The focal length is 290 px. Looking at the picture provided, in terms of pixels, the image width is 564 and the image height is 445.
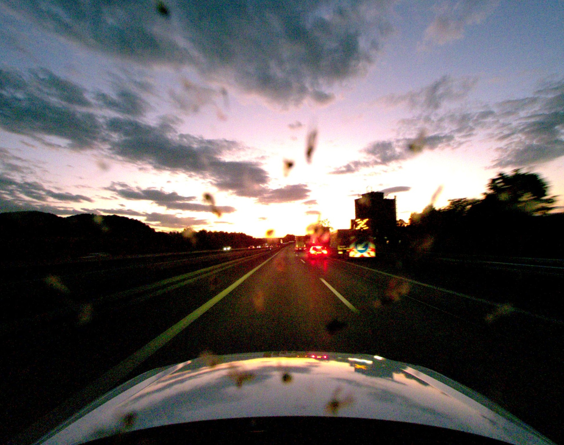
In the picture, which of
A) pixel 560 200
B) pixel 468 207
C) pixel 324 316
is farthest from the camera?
pixel 468 207

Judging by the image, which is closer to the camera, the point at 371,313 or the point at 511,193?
the point at 371,313

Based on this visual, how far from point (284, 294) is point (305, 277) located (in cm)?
495

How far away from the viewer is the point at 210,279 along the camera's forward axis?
12.8m

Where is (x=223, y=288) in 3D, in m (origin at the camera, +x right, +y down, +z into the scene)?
(-2.14, 2.39, 10.35)

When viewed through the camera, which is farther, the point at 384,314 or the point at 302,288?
the point at 302,288

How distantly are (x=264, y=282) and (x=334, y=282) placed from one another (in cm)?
286

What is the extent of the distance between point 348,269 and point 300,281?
657cm

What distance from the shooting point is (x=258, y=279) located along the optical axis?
41.9 ft

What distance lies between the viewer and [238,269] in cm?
1904

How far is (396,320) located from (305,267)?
14001mm

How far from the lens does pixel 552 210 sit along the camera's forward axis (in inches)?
1593

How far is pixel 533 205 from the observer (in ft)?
129

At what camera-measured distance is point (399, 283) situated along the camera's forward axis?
35.9 feet

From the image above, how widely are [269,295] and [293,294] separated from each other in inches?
29.3

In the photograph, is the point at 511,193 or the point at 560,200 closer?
the point at 560,200

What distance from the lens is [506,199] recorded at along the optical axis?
4087 cm

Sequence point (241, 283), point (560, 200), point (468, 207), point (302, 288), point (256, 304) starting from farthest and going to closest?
point (468, 207), point (560, 200), point (241, 283), point (302, 288), point (256, 304)

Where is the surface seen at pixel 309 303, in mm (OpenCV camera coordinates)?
(719, 2090, 7347)

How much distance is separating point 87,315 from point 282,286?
278 inches

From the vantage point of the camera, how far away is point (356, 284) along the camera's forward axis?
10.8m

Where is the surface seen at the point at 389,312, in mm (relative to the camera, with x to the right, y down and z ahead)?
(2366, 1971, 6185)

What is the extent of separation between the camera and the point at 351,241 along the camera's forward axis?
27.2 m
